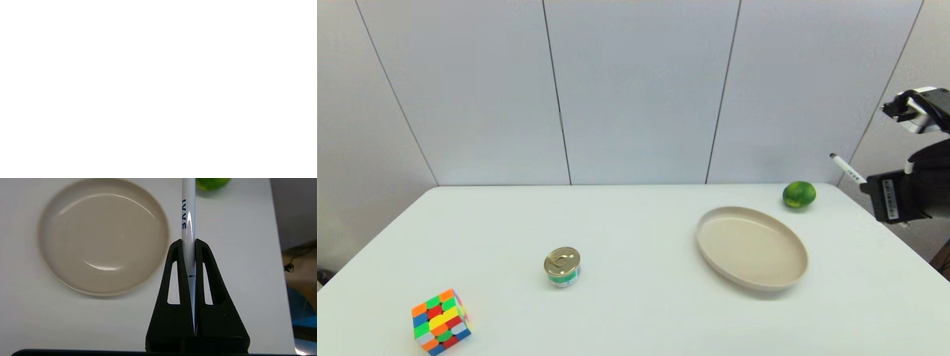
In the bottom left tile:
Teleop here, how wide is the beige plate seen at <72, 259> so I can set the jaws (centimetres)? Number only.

23

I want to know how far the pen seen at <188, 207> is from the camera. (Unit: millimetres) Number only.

144

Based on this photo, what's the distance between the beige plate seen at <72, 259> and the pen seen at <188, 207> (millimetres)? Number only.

269

